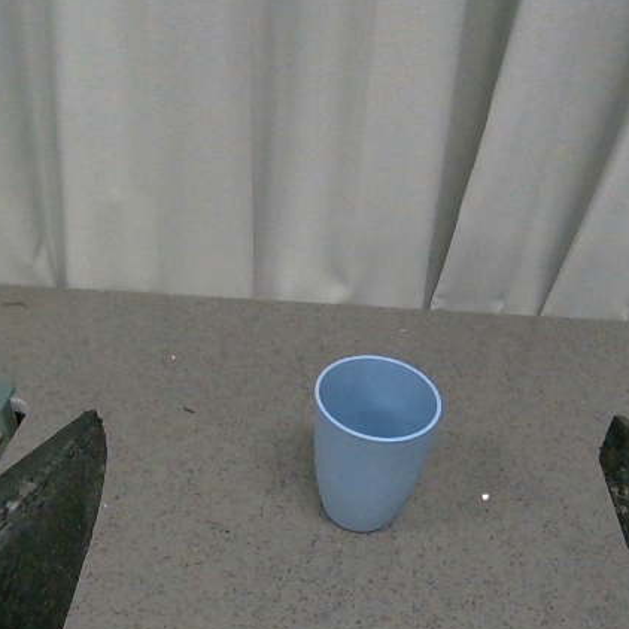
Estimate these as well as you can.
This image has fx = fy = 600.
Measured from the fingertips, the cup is 0.325 meters away.
